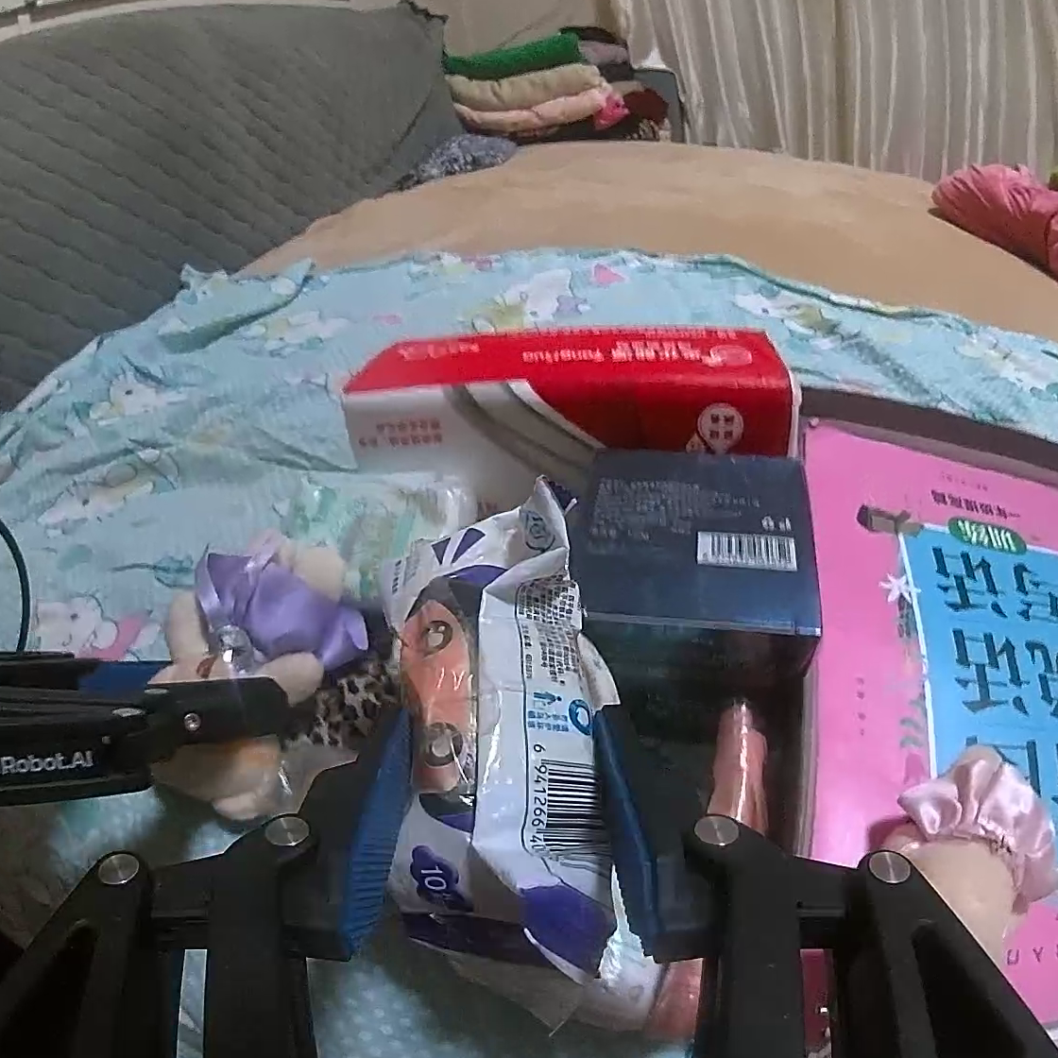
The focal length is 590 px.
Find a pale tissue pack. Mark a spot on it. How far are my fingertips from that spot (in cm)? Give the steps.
Where the fingertips would meet: at (513, 729), depth ≈ 12.9 cm
Pale tissue pack: at (500, 861), depth ≈ 9.1 cm
Forward = object depth - fingertip depth = 9.1 - 12.9 = -3.8 cm
Right of the fingertips ≈ -0.2 cm
Down from the fingertips ≈ 1.3 cm
Straight-line distance = √(forward² + right² + down²) = √((-3.8)² + (-0.2)² + 1.3²) = 4.0 cm
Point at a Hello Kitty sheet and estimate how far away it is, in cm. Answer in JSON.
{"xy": [179, 435], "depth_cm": 37.0}
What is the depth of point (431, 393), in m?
0.21
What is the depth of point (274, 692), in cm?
17.1
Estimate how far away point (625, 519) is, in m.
0.17
